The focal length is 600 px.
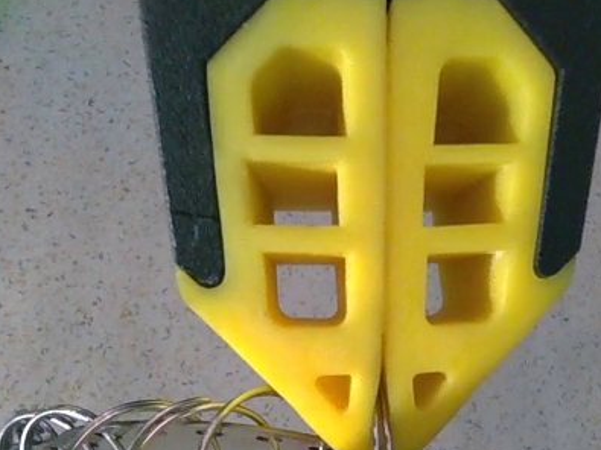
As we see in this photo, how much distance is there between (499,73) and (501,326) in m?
0.032

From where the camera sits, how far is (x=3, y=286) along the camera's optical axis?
338 millimetres

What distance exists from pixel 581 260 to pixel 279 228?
44.6 cm

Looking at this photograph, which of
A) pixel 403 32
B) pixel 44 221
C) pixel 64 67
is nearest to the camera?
pixel 403 32

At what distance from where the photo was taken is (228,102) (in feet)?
0.226

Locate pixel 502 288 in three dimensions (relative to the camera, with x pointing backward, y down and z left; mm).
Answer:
(-76, 8, -27)

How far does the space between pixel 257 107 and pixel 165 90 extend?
0.41 inches

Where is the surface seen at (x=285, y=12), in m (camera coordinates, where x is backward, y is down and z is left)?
(-0.067, -0.023, 0.001)

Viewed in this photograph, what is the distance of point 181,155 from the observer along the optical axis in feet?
0.231

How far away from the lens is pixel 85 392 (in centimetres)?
32.0

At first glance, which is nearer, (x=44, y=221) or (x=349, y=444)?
(x=349, y=444)

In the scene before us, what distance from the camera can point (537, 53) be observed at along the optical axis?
0.068m

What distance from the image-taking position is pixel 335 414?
0.258 feet

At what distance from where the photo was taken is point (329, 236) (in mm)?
73

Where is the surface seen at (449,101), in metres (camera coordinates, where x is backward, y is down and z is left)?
(-0.079, -0.016, -0.020)

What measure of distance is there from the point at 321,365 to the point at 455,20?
0.148ft

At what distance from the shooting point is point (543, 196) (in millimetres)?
72

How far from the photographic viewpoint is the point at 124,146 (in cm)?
40.0

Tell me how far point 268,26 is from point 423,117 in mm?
20

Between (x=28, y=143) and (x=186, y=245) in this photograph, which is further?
(x=28, y=143)

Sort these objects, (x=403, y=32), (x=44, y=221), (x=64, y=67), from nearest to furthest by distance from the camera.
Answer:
(x=403, y=32) < (x=44, y=221) < (x=64, y=67)

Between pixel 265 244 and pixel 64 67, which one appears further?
pixel 64 67

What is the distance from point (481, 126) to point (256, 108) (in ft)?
0.101
